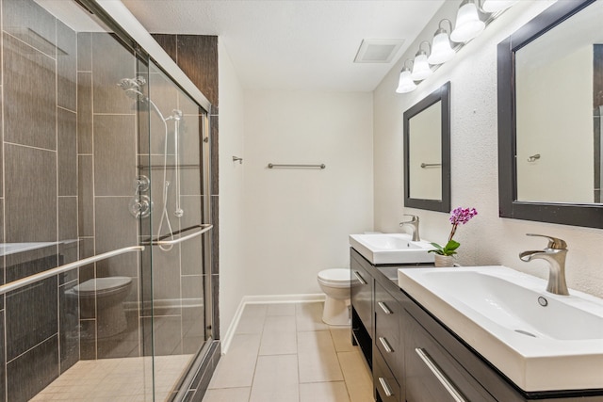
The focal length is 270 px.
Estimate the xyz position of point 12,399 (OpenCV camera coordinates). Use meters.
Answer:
(-1.47, 1.02, 1.40)

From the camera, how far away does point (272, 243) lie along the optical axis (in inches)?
120

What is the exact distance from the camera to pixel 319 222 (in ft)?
10.1

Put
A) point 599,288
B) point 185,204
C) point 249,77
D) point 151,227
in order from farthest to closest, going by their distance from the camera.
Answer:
point 249,77 → point 185,204 → point 151,227 → point 599,288

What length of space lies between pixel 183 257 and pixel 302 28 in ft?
5.81

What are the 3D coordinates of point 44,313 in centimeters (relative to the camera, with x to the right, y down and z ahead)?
(-145, 64, 155)

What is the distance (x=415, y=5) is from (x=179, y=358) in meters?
2.60

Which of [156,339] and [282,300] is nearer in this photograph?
[156,339]

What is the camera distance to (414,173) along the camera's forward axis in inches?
84.6

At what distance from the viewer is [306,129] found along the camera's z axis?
305 cm

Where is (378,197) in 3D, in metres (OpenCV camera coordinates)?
(0.83, -0.04, 2.97)

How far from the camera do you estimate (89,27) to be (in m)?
1.26

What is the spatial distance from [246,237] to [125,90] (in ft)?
6.22

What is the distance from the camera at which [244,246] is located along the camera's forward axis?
9.80 feet

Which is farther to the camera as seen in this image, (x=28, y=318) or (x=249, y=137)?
(x=249, y=137)

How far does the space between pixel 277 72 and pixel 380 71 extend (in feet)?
3.21

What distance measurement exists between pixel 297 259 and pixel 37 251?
2150 mm

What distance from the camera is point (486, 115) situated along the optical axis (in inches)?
52.7

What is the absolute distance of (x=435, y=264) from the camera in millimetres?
1426

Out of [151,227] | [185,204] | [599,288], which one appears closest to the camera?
[599,288]

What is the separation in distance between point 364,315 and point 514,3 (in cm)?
180

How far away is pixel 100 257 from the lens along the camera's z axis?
1338 millimetres

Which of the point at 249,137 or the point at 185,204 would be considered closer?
the point at 185,204
